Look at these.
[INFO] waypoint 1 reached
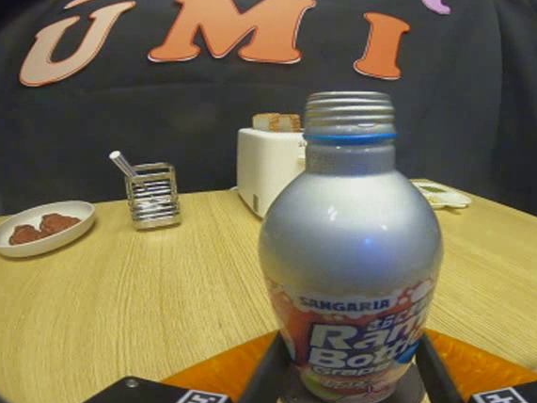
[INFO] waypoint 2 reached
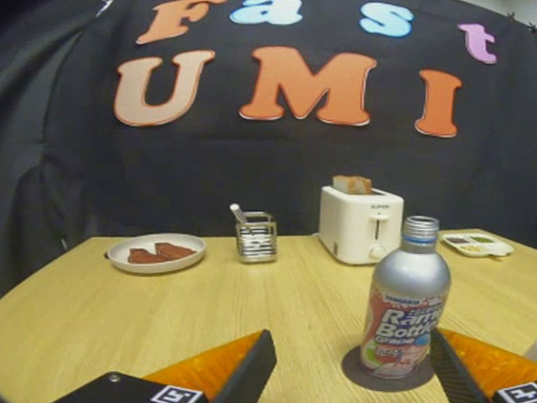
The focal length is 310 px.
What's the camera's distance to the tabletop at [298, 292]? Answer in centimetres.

40.1

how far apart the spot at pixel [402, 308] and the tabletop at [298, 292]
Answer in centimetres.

22.3

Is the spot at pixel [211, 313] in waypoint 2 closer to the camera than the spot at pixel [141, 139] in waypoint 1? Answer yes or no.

Yes

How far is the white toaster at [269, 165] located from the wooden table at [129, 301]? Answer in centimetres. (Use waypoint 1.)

22.9

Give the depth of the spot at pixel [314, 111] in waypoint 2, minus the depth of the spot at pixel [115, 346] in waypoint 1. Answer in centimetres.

48.1

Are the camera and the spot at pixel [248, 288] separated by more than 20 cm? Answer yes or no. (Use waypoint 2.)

Yes

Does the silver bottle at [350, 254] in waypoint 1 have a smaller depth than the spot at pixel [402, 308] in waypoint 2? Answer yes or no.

Yes

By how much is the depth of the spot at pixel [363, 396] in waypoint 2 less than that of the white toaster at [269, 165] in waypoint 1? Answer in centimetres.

16.9

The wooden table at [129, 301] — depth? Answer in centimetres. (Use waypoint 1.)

22.4

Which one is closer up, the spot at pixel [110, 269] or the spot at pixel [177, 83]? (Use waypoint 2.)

spot at pixel [110, 269]

